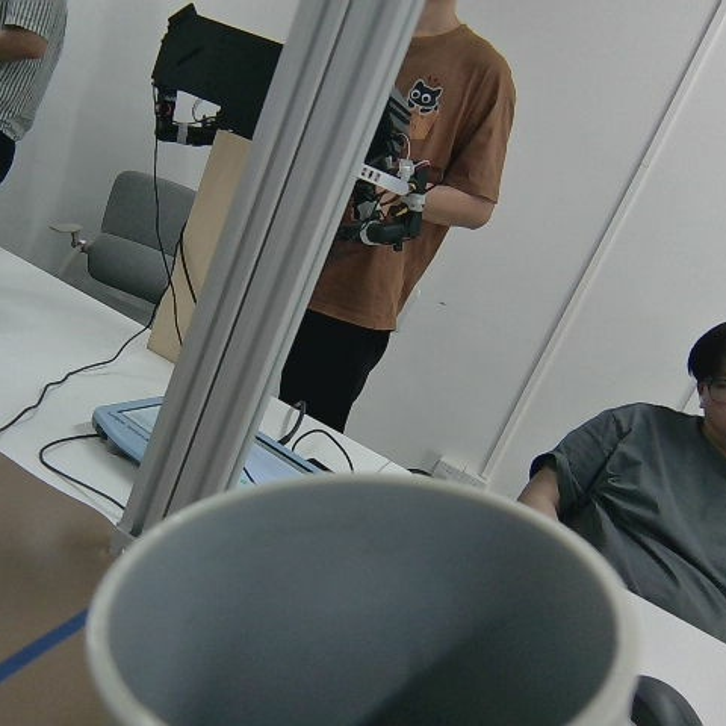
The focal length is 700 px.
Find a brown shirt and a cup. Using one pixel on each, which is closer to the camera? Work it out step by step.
Brown shirt: pixel (456, 82), depth ≈ 142.5 cm
Cup: pixel (321, 598), depth ≈ 16.7 cm
Comparison: 16.7 < 142.5
Closer to the camera: cup
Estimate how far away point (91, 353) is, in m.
1.125
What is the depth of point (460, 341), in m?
2.287
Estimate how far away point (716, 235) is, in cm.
196.7
